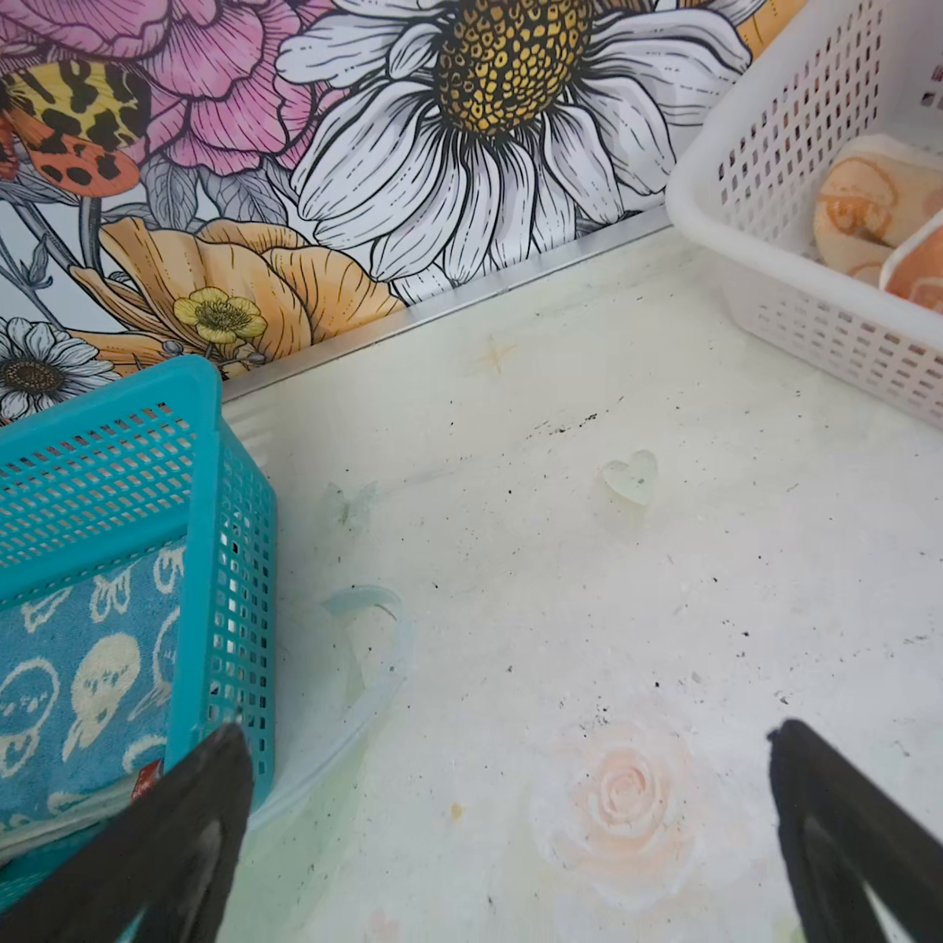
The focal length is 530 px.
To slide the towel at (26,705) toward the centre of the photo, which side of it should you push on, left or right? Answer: left
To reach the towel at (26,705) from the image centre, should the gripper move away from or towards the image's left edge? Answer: towards
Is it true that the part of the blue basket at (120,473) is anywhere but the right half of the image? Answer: yes
